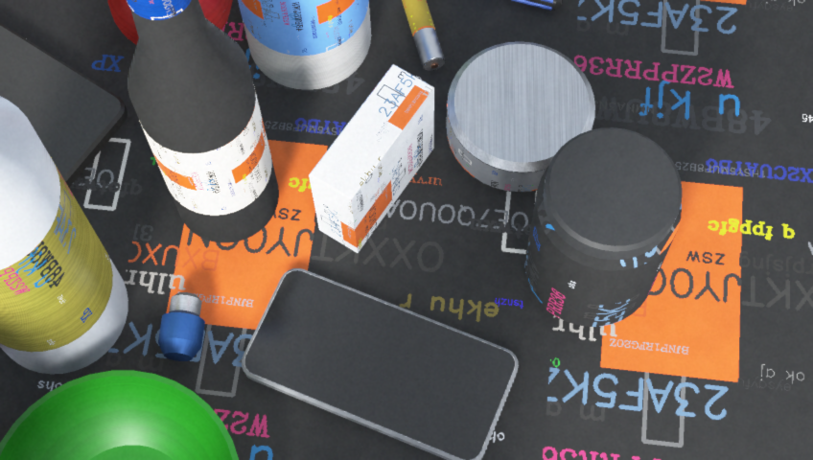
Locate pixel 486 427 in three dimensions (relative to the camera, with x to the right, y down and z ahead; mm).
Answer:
(43, 106, 705)

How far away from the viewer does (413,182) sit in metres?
0.772

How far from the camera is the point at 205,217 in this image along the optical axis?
72.6 centimetres

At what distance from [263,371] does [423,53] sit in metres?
0.217

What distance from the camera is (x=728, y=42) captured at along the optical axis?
0.806 metres

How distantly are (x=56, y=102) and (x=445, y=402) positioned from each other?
0.294 meters

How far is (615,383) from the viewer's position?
0.722 metres

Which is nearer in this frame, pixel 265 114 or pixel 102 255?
pixel 102 255

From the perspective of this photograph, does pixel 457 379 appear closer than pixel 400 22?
Yes

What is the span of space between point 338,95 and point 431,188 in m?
0.084

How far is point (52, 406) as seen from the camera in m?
0.686

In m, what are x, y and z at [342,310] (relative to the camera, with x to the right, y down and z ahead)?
(-0.035, 0.045, 0.732)

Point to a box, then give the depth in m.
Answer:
(374, 158), 0.695 m

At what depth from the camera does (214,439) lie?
0.684 meters

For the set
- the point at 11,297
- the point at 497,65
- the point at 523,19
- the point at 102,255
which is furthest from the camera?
the point at 523,19

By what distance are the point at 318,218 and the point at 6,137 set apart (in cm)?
22.4

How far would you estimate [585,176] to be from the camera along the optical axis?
2.130 ft

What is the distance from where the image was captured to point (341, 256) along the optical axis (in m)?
0.754

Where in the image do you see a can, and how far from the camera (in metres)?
(516, 113), 0.749 metres
